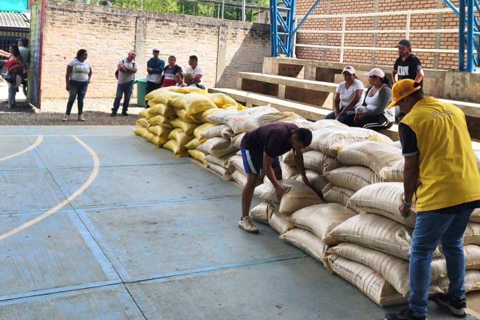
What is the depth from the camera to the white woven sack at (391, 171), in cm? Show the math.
Edges: (379, 171), (403, 171)
Actual size across the view ≈ 21.9 cm
Size in the image = 403 - 379 = 24 px
Focal length ≈ 590 px
Depth = focal length × actual size / size in the image = 590 × 21.9 / 24 = 538.4 cm
